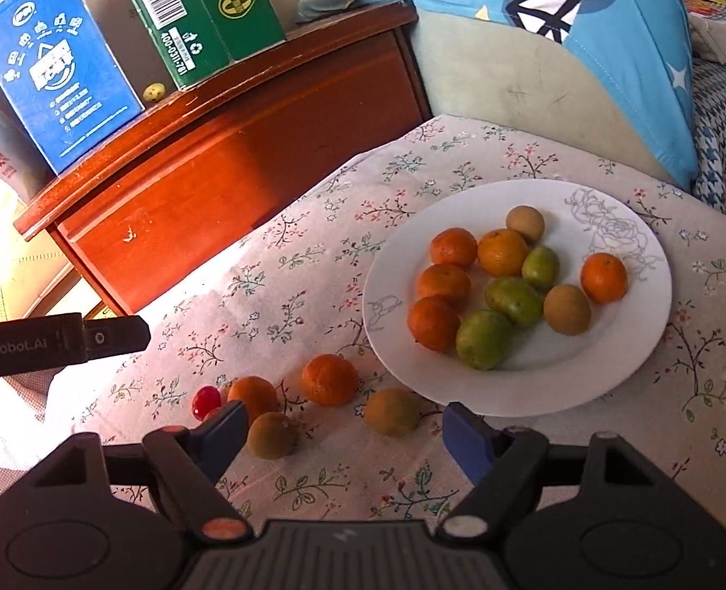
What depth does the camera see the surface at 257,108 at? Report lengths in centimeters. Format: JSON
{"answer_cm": 38.2}
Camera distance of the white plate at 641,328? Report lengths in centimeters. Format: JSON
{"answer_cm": 18.6}
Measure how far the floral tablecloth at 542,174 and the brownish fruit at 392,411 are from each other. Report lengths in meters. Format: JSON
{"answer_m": 0.247}
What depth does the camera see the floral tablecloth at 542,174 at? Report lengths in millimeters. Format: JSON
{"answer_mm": 322}
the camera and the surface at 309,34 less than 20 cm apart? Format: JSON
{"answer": false}
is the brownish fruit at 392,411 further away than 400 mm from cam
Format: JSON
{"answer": false}
